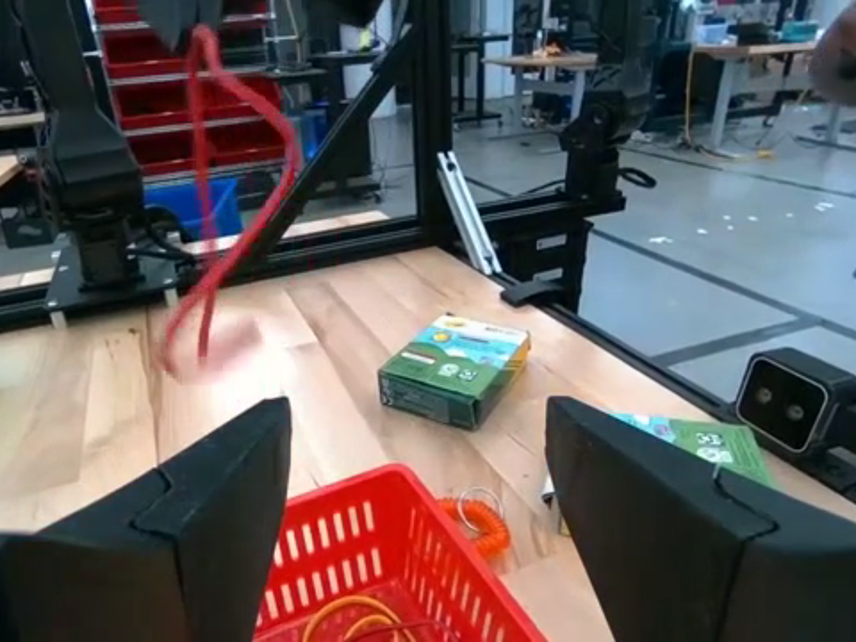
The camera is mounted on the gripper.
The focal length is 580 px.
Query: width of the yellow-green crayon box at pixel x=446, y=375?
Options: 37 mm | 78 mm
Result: 78 mm
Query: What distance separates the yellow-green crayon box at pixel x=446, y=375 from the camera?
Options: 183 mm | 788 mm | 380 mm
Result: 380 mm
